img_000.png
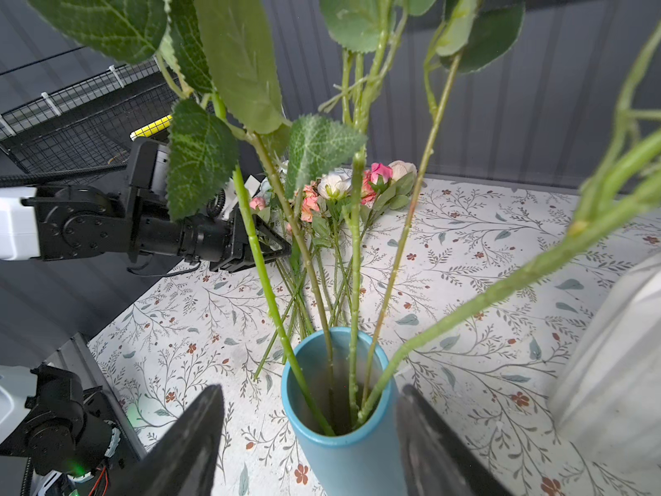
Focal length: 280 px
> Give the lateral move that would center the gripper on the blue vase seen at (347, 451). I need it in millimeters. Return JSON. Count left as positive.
{"left_mm": -22}
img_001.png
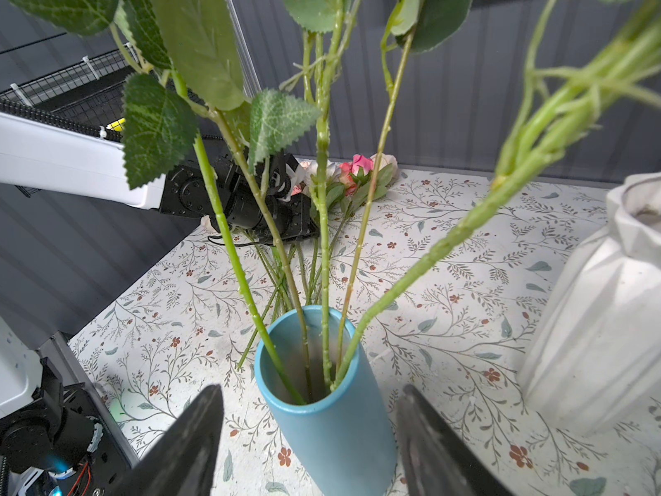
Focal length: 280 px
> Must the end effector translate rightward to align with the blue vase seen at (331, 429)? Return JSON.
{"estimate": true}
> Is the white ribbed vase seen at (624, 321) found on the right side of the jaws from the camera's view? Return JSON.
{"estimate": true}
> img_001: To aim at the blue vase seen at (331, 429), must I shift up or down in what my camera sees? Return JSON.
{"estimate": "down"}
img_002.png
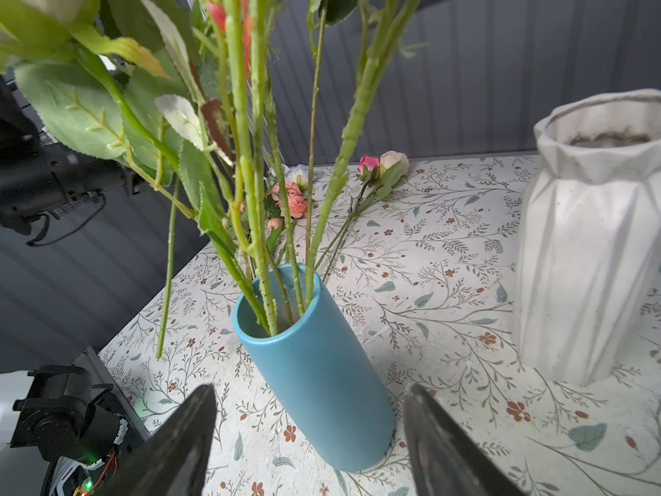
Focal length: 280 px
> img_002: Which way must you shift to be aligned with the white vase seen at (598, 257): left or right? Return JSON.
{"estimate": "right"}
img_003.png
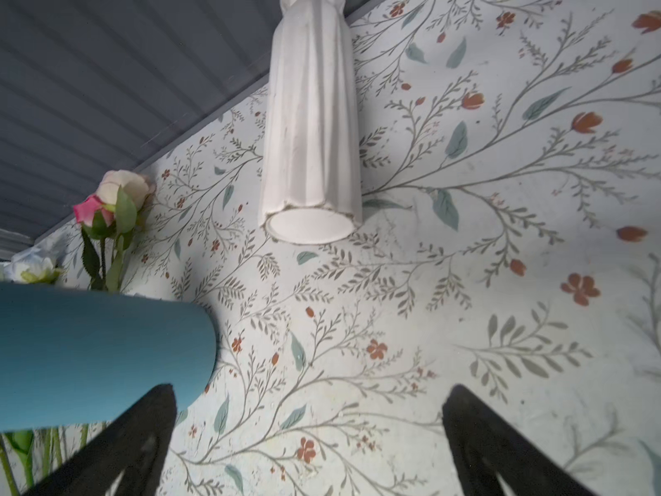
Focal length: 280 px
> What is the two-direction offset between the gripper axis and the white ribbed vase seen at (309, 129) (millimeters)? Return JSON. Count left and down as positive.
{"left_mm": -2, "down_mm": -65}
